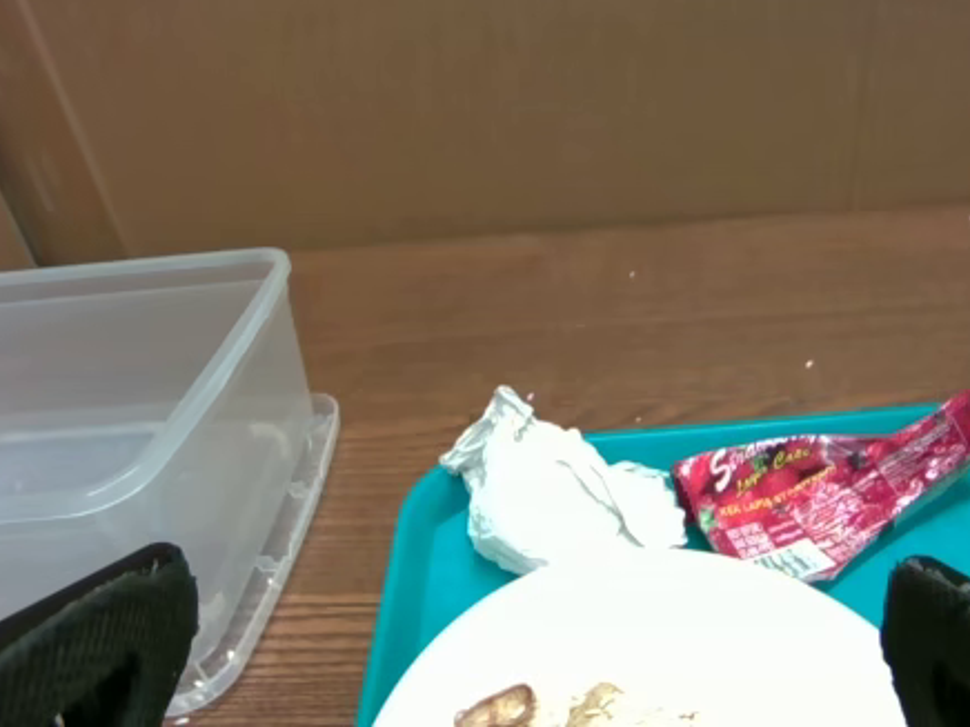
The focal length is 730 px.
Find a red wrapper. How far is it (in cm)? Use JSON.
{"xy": [795, 501], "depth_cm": 30.3}
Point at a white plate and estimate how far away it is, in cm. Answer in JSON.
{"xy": [681, 625], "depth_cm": 25.6}
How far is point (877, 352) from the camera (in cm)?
42.0
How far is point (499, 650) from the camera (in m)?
0.254
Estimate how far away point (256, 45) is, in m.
0.562
